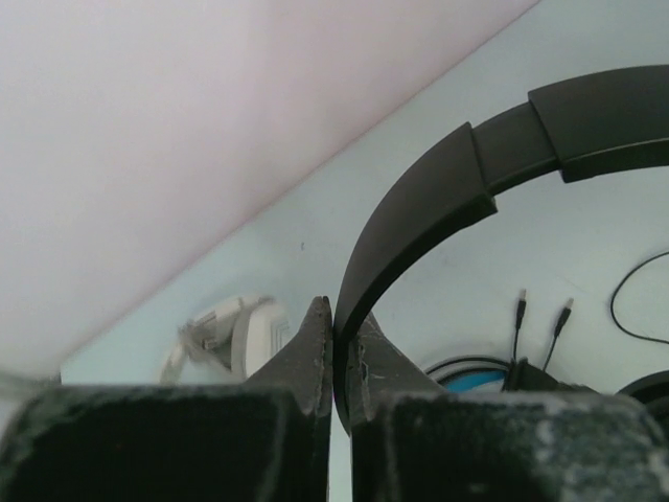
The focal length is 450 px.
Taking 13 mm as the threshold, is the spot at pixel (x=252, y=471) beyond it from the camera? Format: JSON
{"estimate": true}
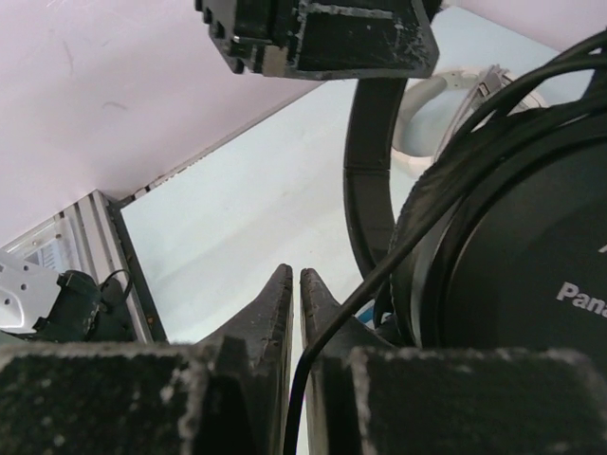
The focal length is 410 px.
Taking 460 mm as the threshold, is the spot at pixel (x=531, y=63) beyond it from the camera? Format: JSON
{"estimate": true}
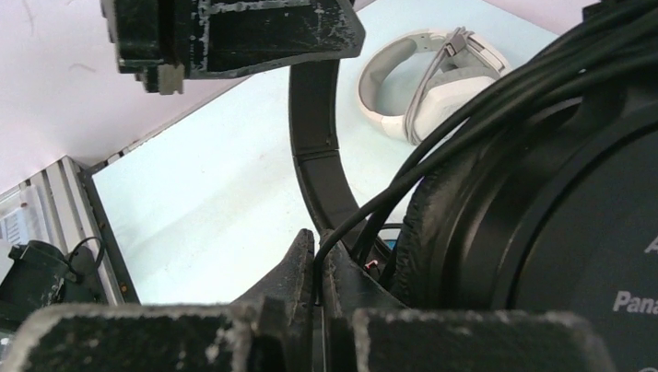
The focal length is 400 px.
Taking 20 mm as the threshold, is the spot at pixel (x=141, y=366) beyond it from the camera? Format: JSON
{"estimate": true}
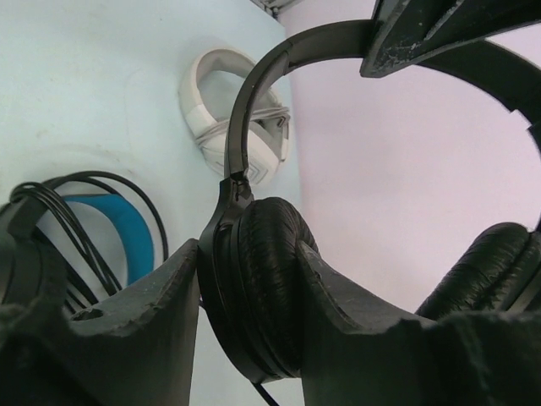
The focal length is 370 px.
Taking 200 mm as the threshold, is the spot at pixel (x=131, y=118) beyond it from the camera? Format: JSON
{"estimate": true}
